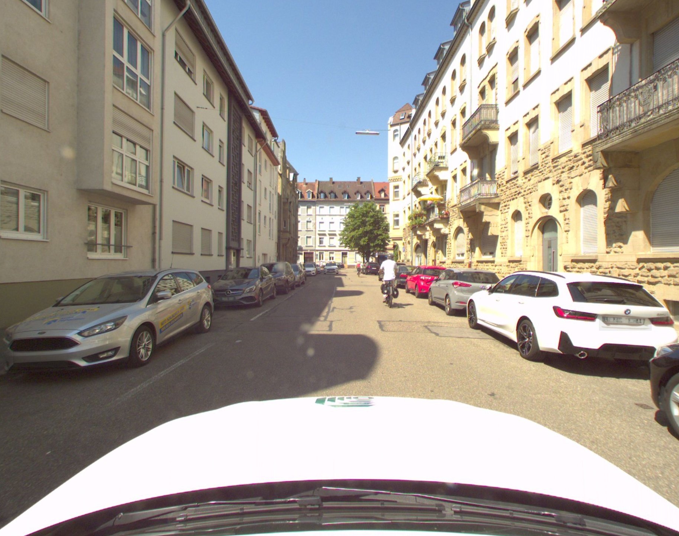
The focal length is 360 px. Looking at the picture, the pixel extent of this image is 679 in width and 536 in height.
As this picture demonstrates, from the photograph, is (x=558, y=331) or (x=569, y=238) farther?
(x=569, y=238)

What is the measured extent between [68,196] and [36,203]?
0.80 m

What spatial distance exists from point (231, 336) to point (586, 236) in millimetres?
11190

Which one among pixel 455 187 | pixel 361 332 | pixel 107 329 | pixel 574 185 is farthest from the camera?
pixel 455 187

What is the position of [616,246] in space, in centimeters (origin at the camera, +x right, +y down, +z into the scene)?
(767, -59, 1002)

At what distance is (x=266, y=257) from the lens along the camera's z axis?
3717cm

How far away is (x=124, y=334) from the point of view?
516cm

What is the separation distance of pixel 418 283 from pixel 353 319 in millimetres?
7223

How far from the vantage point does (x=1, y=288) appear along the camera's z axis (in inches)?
317

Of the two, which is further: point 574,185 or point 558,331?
point 574,185

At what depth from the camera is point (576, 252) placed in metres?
11.8

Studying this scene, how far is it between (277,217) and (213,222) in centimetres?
2164

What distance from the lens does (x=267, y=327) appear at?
8595 millimetres

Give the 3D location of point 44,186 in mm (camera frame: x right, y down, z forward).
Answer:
(-7418, -2009, 9029)

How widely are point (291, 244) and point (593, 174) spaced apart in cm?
4804

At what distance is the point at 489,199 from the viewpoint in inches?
678

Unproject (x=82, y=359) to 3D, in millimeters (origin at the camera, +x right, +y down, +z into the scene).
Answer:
(-3375, 1185, 4765)

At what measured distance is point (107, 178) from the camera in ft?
33.5

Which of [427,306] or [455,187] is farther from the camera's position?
[455,187]

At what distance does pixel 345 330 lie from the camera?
818 centimetres

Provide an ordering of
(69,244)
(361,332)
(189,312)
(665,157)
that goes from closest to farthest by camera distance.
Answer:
(189,312), (361,332), (665,157), (69,244)

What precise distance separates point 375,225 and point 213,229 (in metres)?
37.2

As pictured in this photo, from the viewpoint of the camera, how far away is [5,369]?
5.43 m
